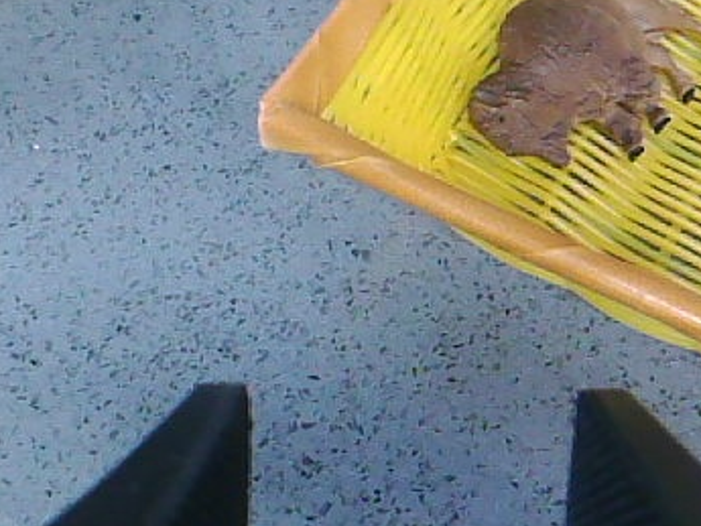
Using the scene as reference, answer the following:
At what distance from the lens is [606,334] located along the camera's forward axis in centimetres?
30.0

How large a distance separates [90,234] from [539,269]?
14.8 cm

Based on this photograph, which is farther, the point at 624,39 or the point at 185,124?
the point at 185,124

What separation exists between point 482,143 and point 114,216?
0.12m

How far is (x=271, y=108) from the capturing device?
0.25 m

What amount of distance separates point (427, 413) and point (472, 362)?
2.1cm

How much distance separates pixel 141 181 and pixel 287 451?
0.10 metres

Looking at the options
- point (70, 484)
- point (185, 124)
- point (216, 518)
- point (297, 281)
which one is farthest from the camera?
point (185, 124)

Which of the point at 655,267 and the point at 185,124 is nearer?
the point at 655,267

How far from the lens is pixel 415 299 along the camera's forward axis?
0.31 m

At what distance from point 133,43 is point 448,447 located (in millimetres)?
181

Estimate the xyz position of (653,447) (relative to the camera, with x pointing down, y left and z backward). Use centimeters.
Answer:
(1.8, -2.9, -9.7)

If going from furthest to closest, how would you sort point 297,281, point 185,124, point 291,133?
point 185,124
point 297,281
point 291,133

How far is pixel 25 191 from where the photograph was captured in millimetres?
332

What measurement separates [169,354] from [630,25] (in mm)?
178

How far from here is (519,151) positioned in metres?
0.31

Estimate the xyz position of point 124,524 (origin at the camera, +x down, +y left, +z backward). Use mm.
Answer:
(21, 18, -83)

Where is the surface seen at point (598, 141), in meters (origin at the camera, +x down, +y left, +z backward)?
(-0.039, -0.079, -0.315)

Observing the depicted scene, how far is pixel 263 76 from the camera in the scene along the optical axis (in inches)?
13.73

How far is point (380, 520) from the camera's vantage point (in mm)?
278

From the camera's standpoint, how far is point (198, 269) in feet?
1.04

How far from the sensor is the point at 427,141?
0.31m
